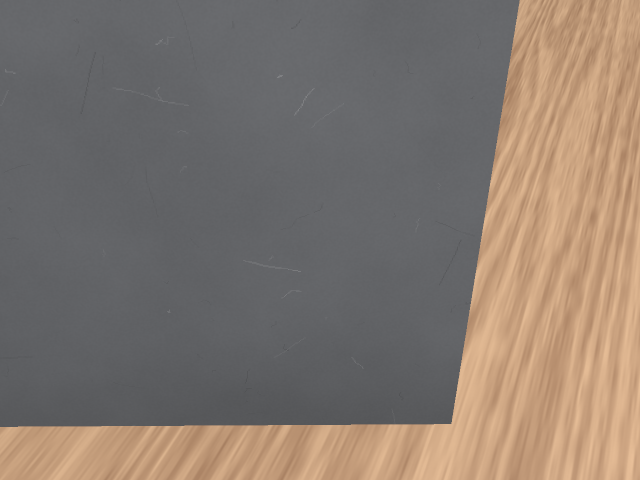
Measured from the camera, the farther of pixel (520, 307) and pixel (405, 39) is pixel (520, 307).
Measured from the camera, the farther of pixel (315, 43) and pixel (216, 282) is pixel (216, 282).
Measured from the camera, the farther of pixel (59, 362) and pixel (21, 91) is pixel (59, 362).
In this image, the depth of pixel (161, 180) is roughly 276 mm.
